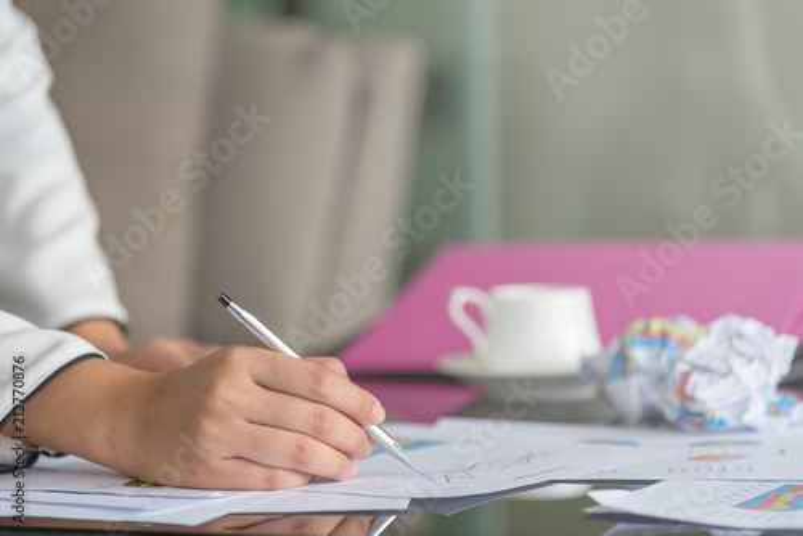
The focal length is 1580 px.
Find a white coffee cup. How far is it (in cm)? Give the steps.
Location: (529, 326)
Endpoints: (450, 315), (598, 336)
Size in the image = √((598 - 450)² + (336 - 315)²) = 149 px
True size ≈ 11.1 cm
Depth = focal length × true size / size in the image = 1580 × 11.1 / 149 = 117.7 cm
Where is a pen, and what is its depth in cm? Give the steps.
Location: (288, 350)
Endpoints: (219, 296), (419, 472)
Size in the image = √((419 - 219)² + (472 - 296)²) = 266 px
True size ≈ 14.8 cm
Depth = focal length × true size / size in the image = 1580 × 14.8 / 266 = 87.9 cm
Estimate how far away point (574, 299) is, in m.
1.173
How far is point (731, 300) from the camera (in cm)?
120.9
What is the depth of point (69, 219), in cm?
116.4
